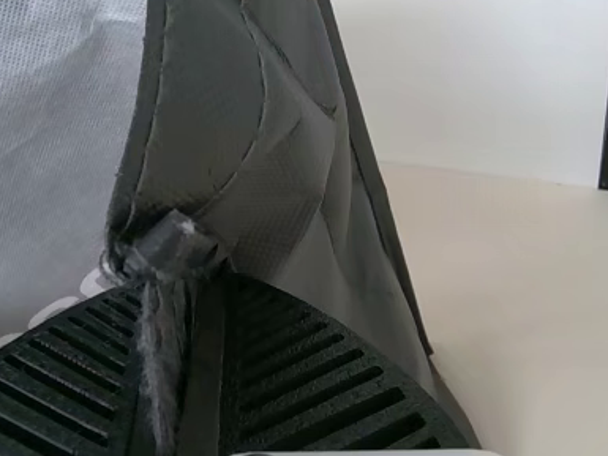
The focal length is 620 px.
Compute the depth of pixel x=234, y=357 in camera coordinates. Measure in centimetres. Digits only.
9.6
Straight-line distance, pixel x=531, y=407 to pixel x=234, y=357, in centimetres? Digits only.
36.6
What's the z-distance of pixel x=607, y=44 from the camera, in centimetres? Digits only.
38.2
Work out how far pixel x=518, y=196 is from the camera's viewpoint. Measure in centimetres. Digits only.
50.4
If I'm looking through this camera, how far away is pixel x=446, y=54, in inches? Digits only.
17.1
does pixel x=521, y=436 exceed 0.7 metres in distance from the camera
No
